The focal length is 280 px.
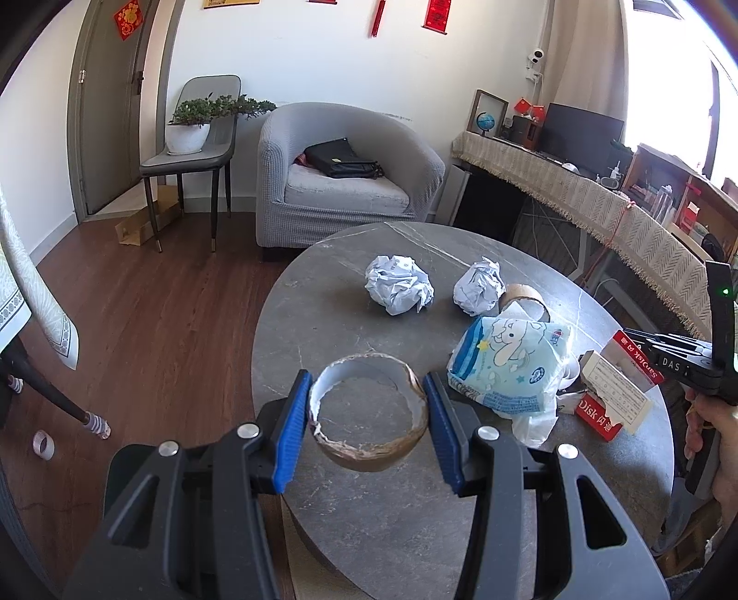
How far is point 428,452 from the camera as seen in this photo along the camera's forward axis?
140 mm

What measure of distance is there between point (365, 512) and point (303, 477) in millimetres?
35

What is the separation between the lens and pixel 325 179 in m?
1.013

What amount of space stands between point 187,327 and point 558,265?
1747mm

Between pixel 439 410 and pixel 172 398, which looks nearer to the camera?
pixel 439 410

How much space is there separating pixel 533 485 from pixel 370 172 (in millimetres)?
1247

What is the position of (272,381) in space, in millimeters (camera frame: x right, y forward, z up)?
(-55, 157, -45)

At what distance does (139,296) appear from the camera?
83.8cm

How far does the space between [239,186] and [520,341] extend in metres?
1.634

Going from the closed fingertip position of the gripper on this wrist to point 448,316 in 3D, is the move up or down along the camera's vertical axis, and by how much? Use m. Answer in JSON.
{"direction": "up", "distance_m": 0.025}

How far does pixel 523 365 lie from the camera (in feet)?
0.462

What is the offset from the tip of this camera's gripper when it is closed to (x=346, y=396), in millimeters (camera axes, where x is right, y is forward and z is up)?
(-11, 30, -18)

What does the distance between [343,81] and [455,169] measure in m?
0.806

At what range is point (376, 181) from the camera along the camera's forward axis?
44.26 inches

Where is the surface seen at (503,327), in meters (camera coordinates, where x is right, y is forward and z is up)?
(0.088, 0.167, -0.014)

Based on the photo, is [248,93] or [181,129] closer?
[181,129]

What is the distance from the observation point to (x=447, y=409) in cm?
9.1

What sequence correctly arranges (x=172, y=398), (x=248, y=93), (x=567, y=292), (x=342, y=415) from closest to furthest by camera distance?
(x=342, y=415) < (x=567, y=292) < (x=172, y=398) < (x=248, y=93)

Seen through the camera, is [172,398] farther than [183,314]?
No

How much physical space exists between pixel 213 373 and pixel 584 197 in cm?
133.6

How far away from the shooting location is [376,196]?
39.76 inches

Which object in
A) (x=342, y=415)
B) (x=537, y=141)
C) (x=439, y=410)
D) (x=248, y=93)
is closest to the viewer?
(x=439, y=410)

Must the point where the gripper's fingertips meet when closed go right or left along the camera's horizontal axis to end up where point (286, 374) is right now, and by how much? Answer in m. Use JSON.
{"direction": "left", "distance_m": 0.048}

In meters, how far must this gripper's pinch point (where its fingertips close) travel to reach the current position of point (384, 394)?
0.042

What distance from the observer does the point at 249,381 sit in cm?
71.4

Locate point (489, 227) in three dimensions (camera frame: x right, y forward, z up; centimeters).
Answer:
(74.2, 155.3, 47.2)

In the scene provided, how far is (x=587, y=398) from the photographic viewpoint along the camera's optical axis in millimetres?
156
